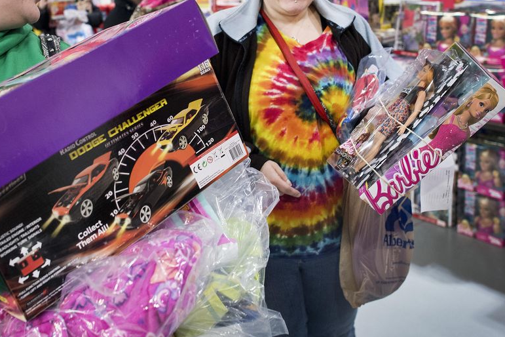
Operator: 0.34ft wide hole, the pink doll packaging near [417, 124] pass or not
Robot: no
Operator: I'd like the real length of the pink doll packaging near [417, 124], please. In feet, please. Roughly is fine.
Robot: Best guess, 1ft.
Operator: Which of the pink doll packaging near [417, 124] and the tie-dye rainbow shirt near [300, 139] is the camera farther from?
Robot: The tie-dye rainbow shirt is further.
